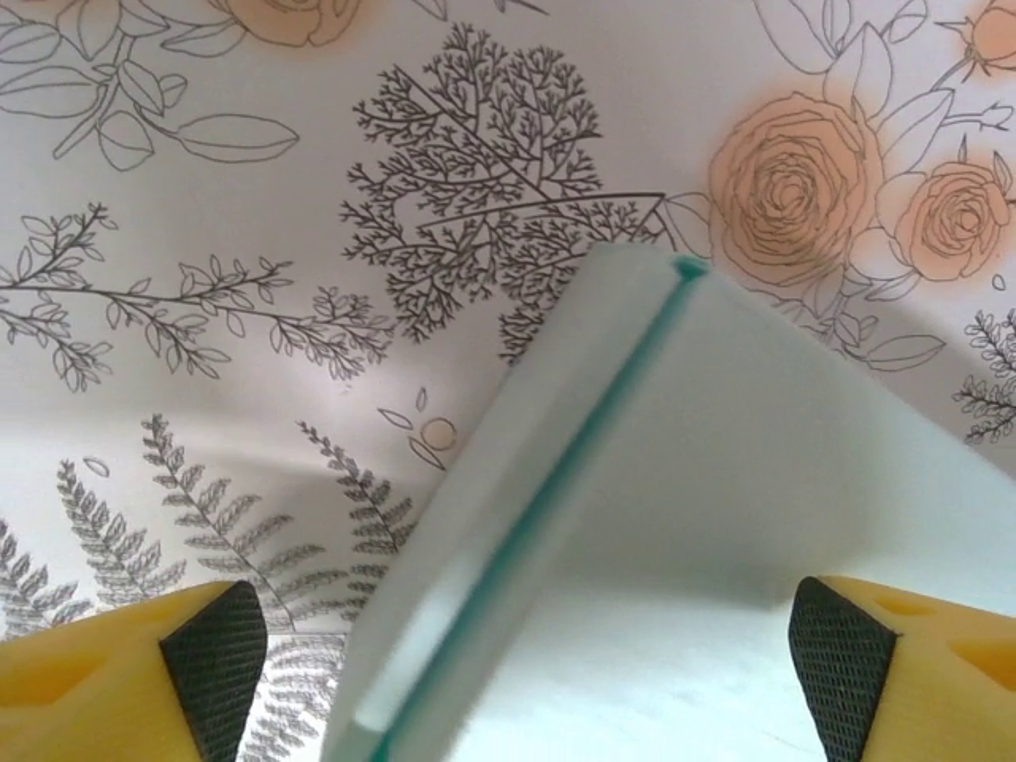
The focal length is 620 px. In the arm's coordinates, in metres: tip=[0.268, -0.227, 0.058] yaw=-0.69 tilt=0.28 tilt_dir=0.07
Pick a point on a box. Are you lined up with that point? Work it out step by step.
Box: at (699, 524)
Where the gripper would land: (481, 485)
Gap right in the picture ≈ 0.027 m
Gap up in the picture ≈ 0.012 m, after correcting for the viewing angle (in raw pixels, the point is below the landing spot)
Picture right, in the arm's axes = (cos(yaw), sin(yaw)) = (cos(-0.69), sin(-0.69)) = (0.771, -0.637)
Picture up, in the arm's axes = (-sin(yaw), cos(yaw)) = (0.637, 0.771)
Move = gap right * picture right + gap up * picture up = 0.027 * (0.771, -0.637) + 0.012 * (0.637, 0.771) = (0.028, -0.008) m
Goal = tip + move = (0.268, -0.227) + (0.028, -0.008) = (0.296, -0.235) m
Distance to move = sqrt(0.028^2 + (-0.008)^2) = 0.029 m
Lined up (within 0.02 m)? 0.029 >= 0.02, so no
